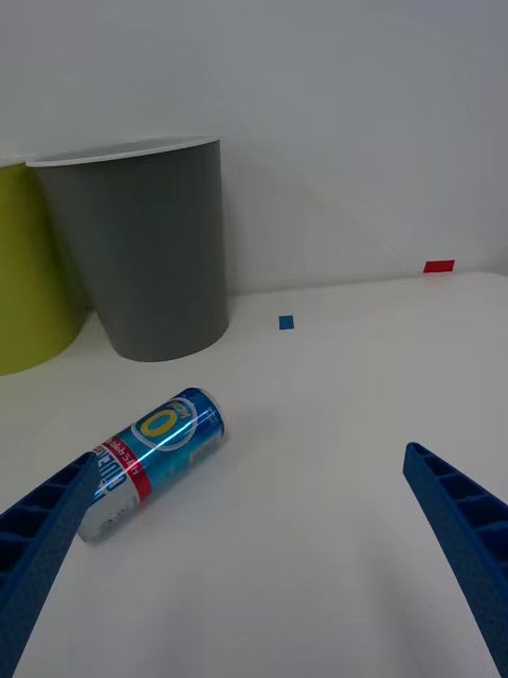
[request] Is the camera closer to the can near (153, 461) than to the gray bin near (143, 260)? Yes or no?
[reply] Yes.
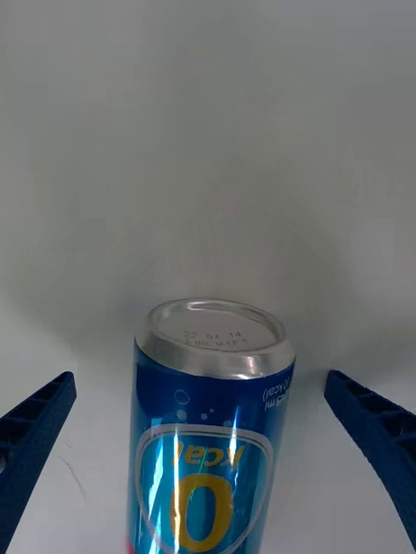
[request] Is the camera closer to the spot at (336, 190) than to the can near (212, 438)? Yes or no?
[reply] No.
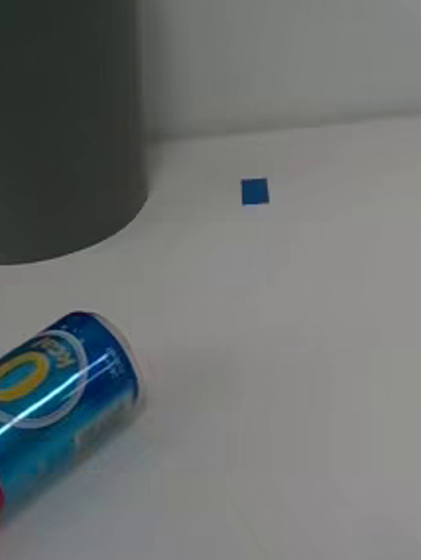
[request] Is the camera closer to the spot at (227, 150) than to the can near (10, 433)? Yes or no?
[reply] No.
